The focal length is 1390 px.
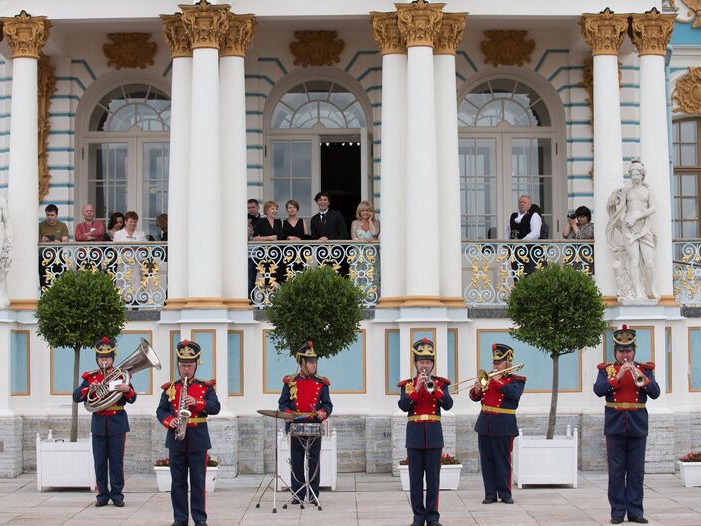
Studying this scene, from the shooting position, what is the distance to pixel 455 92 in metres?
22.5

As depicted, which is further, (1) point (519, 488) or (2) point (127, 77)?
(2) point (127, 77)

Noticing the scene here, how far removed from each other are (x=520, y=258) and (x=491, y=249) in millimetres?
489

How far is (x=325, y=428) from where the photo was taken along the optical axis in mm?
18217

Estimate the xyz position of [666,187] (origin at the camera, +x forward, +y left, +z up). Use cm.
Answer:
(2217, -504, 120)

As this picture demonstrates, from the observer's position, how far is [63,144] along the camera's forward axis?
24.8m

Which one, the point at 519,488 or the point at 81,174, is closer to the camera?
the point at 519,488

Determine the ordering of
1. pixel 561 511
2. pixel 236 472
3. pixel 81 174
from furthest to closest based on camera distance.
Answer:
1. pixel 81 174
2. pixel 236 472
3. pixel 561 511

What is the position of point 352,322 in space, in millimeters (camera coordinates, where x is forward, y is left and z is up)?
(19547, -28, -838)

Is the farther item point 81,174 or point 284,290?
point 81,174

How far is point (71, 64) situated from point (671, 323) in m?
11.4

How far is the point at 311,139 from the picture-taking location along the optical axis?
25.2m

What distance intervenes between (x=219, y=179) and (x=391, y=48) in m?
3.49

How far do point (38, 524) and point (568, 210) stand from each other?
11809 millimetres

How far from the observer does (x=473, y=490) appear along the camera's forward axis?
19871mm

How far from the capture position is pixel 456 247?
2217 cm

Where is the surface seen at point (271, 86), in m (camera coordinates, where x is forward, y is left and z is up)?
(24.88, 1.42, 3.16)

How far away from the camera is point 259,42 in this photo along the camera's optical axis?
975 inches

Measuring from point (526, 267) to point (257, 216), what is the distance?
4.51 m

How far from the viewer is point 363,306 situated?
830 inches

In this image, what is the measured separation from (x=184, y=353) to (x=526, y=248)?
26.3 feet

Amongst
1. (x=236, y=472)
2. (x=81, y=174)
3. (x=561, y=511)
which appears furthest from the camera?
(x=81, y=174)

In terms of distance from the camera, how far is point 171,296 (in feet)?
72.2
